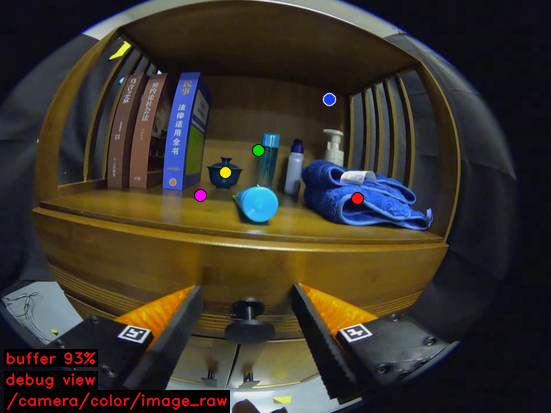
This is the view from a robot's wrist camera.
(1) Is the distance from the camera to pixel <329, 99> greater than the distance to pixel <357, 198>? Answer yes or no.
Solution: Yes.
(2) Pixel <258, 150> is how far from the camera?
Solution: I'd say 47.4 centimetres.
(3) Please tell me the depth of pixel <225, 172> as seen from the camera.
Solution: 35.4 centimetres.
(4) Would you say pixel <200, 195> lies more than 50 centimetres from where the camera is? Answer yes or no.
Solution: No.
